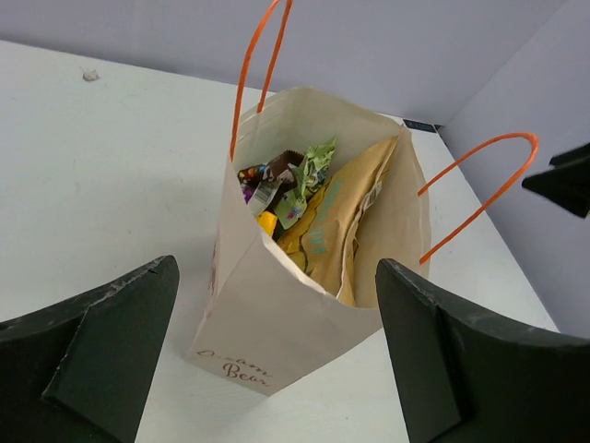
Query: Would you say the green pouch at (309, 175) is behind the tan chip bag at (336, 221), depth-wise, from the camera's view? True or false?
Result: true
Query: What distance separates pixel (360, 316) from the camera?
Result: ~22.5 centimeters
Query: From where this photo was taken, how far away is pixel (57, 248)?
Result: ~42.8 centimeters
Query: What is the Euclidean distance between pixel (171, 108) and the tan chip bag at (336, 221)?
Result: ~46.9 centimeters
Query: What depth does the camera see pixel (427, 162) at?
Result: ~86.6 centimeters
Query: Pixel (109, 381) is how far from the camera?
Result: ~9.5 centimeters
